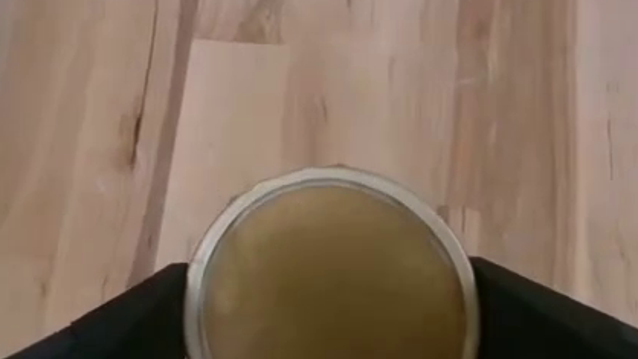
Input: Estimate the distance from the camera to the tan-lidded jar located at [331, 315]. Reply in plain English.
Output: Around 3 inches.
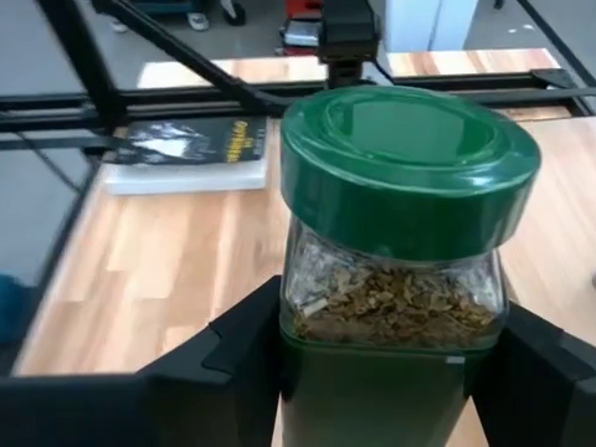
Input: Estimate the distance from the camera to the green-lidded jar located at [399, 211]. Reply in plain English.
Output: Around 2 inches.
